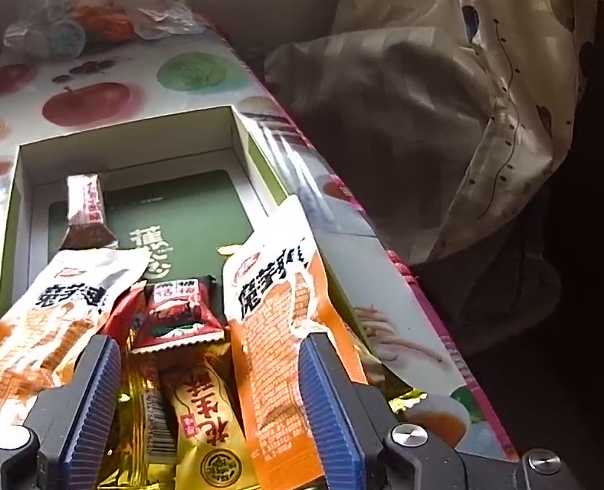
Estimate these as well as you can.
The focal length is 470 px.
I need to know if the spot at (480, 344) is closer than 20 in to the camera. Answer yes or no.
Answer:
no
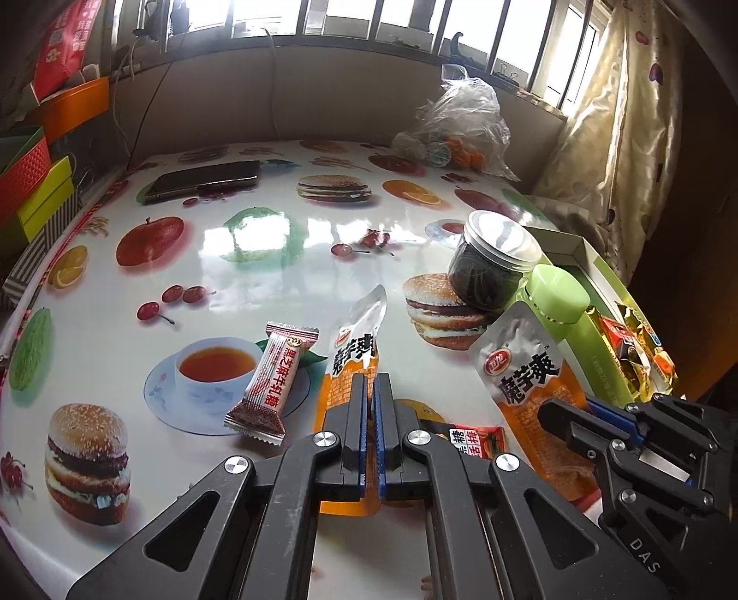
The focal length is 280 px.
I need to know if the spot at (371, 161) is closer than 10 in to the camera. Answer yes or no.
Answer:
no
